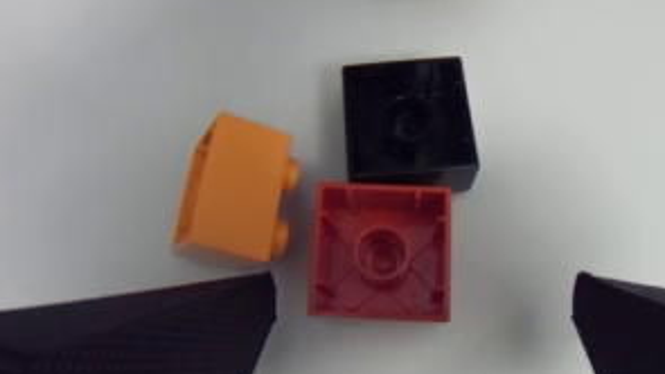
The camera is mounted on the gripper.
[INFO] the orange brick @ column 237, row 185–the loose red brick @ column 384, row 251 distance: 3.7 centimetres
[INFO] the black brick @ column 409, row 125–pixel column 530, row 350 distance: 6.8 centimetres
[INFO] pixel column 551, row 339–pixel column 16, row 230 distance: 17.3 centimetres
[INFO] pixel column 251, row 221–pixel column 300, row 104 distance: 5.2 centimetres
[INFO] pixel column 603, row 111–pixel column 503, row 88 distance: 3.3 centimetres
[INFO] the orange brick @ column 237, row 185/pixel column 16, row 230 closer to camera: the orange brick @ column 237, row 185
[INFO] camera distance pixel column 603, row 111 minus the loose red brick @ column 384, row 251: 2.1 centimetres
